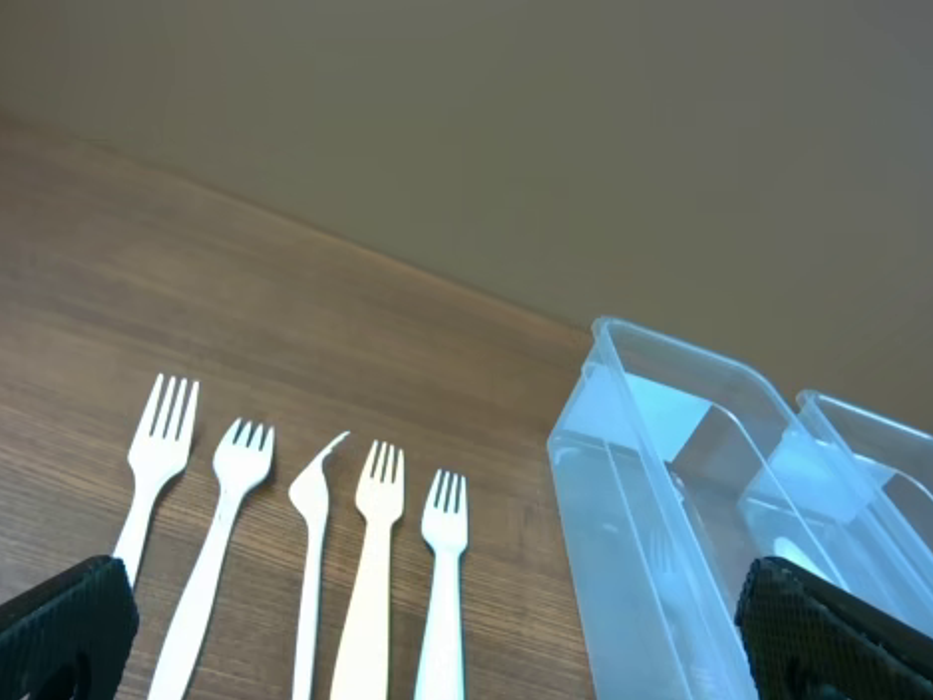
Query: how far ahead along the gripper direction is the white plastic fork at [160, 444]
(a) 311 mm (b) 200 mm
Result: (b)
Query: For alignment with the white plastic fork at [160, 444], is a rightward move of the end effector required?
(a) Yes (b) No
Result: (b)
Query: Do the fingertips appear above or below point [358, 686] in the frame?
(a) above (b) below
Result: (a)
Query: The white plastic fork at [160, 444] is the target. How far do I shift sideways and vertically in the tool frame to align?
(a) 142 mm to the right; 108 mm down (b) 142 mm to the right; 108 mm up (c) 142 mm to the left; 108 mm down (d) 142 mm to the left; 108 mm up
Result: (c)
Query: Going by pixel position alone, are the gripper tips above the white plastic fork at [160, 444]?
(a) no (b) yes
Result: (a)
